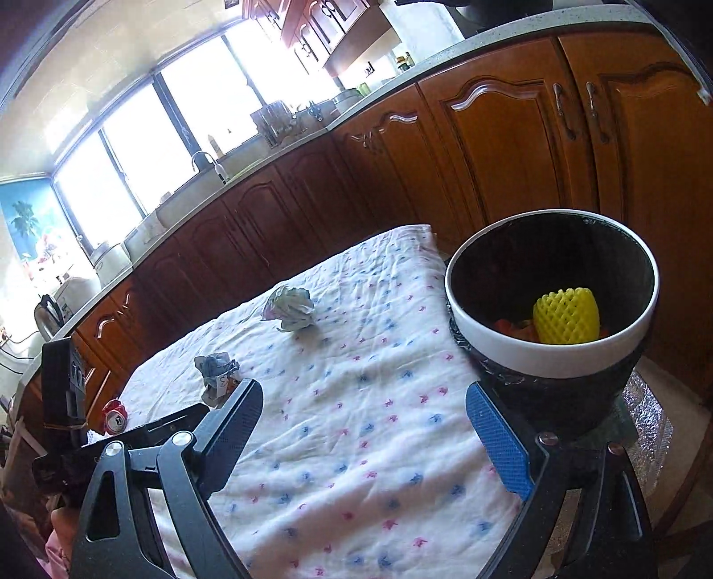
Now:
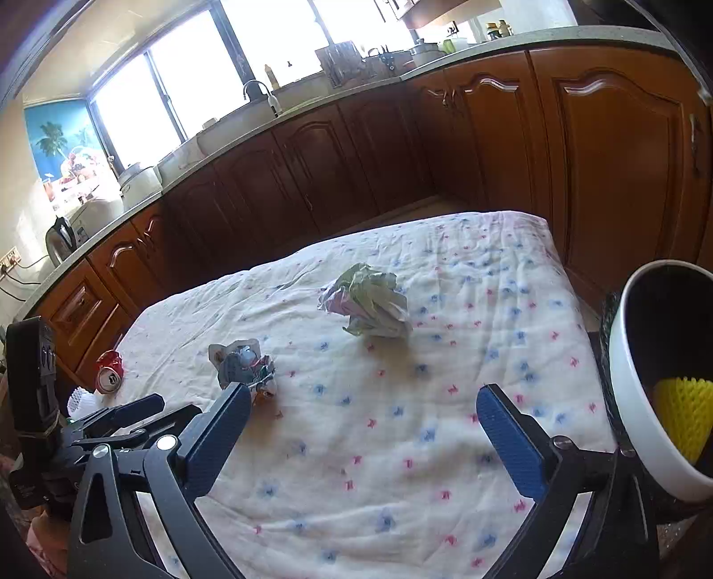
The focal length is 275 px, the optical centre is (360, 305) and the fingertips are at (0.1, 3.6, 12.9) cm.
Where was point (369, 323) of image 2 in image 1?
[289, 320]
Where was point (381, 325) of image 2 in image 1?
[296, 319]
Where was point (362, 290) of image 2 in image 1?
[282, 300]
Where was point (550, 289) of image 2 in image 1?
[412, 271]
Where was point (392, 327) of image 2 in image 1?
[302, 318]
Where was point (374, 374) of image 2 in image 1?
[298, 352]
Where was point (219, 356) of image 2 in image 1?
[201, 364]
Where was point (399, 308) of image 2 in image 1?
[307, 307]
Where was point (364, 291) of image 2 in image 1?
[283, 300]
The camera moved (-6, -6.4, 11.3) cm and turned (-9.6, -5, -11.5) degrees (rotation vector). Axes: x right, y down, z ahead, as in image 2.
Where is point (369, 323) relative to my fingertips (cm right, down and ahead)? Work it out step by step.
Match in image 1: (289, 320)
Lens distortion: small
Corrected for the turn = (289, 320) rotated by (9.6, 5, 11.5) degrees = (317, 262)
Disparity in y = 262 − 323 = -61 px
Pixels from centre = 262 − 305 = -43 px
Depth = (focal length × move down − pixels from centre × move ahead) / disparity = (275 × (-6.4) − (-43) × 11.3) / (-61) = (-1760 − (-485.9)) / (-61) = -1274.1 / (-61) = 20.9 cm
Right of the camera = (x − centre x) × depth / focal length = (369 − 360) × 20.9 / 275 = 0.7 cm
Down from the camera = (y − centre y) × depth / focal length = (323 − 305) × 20.9 / 275 = 1.4 cm
From the fingertips = (right, down, depth) − fingertips = (0.7, 1.4, 20.9) − (0.1, 3.6, 12.9) = (0.6, -2.2, 8.0) cm
Between the fingers? no
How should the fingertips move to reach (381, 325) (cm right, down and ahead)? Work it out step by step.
Match in image 1: (296, 319)
Lens distortion: small
Corrected for the turn = (296, 319) rotated by (9.6, 5, 11.5) degrees = (323, 263)
Disparity in y = 263 − 325 = -62 px
Pixels from centre = 263 − 305 = -42 px
Depth = (focal length × move down − pixels from centre × move ahead) / disparity = (275 × (-6.4) − (-42) × 11.3) / (-62) = (-1760 − (-474.6)) / (-62) = -1285.4 / (-62) = 20.7 cm
Right of the camera = (x − centre x) × depth / focal length = (381 − 360) × 20.7 / 275 = 1.6 cm
Down from the camera = (y − centre y) × depth / focal length = (325 − 305) × 20.7 / 275 = 1.5 cm
From the fingertips = (right, down, depth) − fingertips = (1.6, 1.5, 20.7) − (0.1, 3.6, 12.9) = (1.5, -2.1, 7.8) cm
Between the fingers? no
